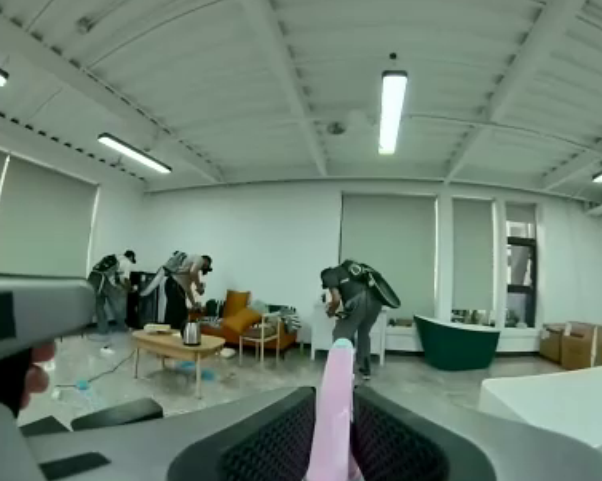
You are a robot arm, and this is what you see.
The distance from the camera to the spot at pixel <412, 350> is 3.04 m.
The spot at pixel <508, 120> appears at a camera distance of 1.91 m.
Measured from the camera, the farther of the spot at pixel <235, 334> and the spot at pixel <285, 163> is the spot at pixel <285, 163>.
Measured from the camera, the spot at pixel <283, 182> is 4.05 m away.
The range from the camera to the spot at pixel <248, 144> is 3.31 m.
